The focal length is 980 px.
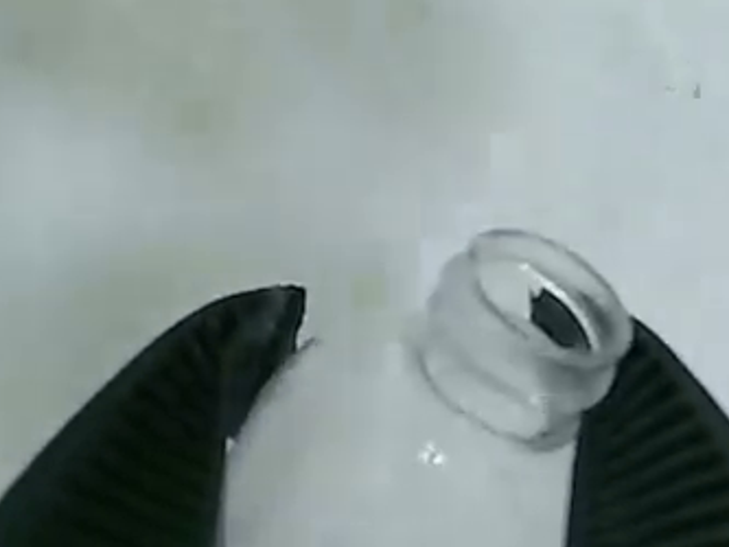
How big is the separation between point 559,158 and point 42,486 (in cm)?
9.0

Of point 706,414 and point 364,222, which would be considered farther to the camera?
point 364,222

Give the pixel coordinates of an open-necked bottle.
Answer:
(476, 434)

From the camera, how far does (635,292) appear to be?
6.34 inches

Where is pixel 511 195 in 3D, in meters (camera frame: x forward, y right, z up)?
(0.154, 0.023, 0.012)

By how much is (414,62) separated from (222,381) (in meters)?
0.059

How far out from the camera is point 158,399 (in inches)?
4.31

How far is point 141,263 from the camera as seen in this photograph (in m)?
0.160

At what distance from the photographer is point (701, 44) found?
145 mm

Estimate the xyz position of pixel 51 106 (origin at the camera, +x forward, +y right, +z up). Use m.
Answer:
(0.150, -0.047, 0.025)

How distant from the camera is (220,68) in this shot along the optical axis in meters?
0.147

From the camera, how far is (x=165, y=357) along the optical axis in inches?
4.55

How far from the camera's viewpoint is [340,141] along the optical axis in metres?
0.151

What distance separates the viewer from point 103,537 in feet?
0.300

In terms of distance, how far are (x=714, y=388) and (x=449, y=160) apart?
0.206 ft

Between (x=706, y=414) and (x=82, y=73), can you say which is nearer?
(x=706, y=414)

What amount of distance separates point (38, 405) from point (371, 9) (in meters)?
0.086
